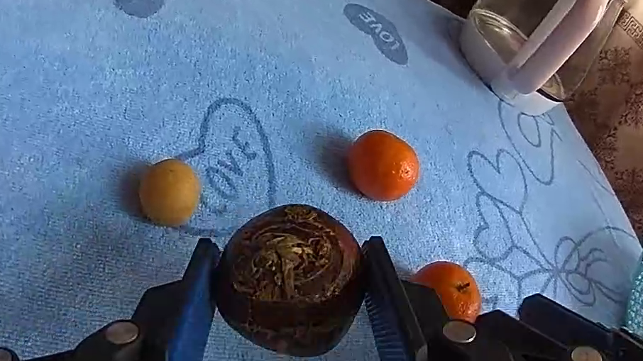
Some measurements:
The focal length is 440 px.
Check whether the width of the dark brown round fruit at <288, 285> is under 9cm. True or false? True
Say which is more distant from the camera: the dark brown round fruit at <288, 285> or the small yellow fruit at <170, 186>. small yellow fruit
